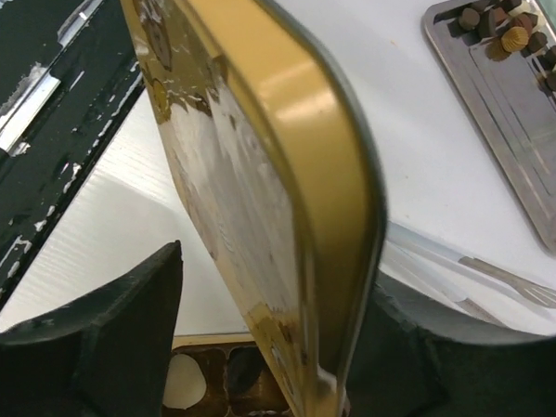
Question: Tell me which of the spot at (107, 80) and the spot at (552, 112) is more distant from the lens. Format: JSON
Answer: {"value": "spot at (552, 112)"}

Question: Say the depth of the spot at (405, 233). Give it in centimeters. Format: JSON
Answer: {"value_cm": 41}

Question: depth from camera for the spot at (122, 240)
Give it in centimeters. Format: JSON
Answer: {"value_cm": 30}

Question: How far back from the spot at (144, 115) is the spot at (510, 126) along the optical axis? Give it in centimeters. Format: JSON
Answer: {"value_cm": 20}

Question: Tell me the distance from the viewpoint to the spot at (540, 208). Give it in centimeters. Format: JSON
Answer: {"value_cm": 51}

